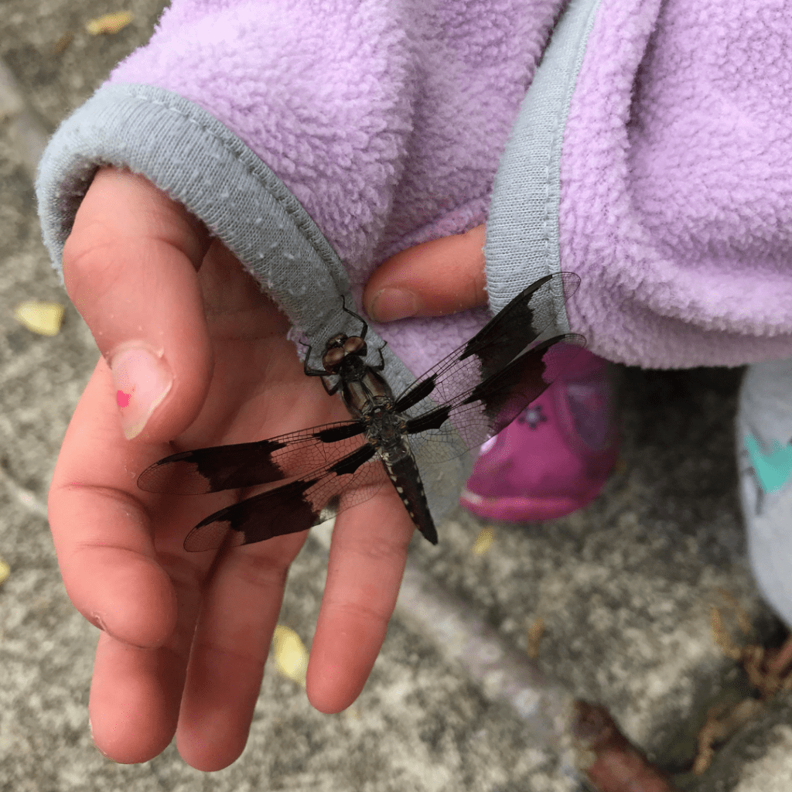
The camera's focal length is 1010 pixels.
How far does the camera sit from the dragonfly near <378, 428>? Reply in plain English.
It's roughly 0.167 m from the lens.

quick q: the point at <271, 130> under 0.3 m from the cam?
Yes.

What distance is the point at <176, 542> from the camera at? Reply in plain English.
Estimated at 0.150 m.

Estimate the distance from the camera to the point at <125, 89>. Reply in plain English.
Approximately 0.132 m.

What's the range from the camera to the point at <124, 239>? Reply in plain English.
Close to 0.124 m.

